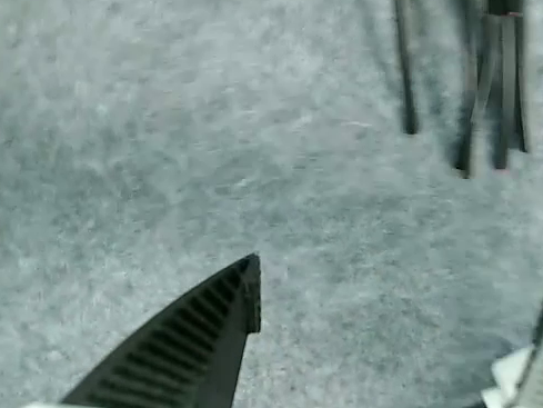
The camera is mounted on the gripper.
Of point [112, 394] and point [213, 255], the one with the larger depth is point [213, 255].
Of point [526, 83] and point [333, 335], the one with the larger depth is point [333, 335].
Of point [290, 27] and point [42, 239], the one with the larger depth is point [42, 239].
Taking depth into account, point [526, 83] and point [112, 394] are 0.169 m apart.
The estimated distance from point [333, 335] to point [213, 255] is 0.060 m.
From where the picture was taken, point [156, 186] is about 0.204 m away.
